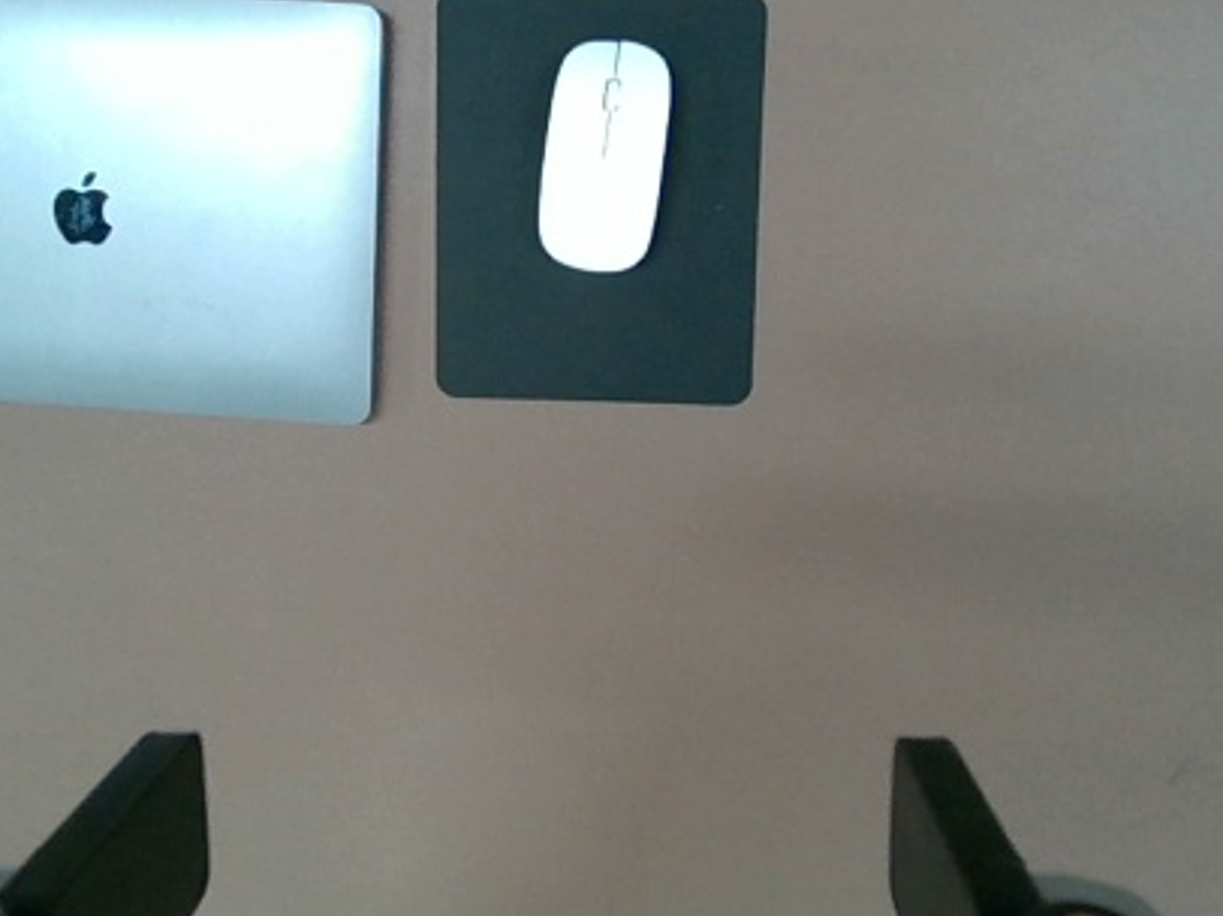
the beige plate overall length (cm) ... no beige plate visible
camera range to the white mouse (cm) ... 57.0
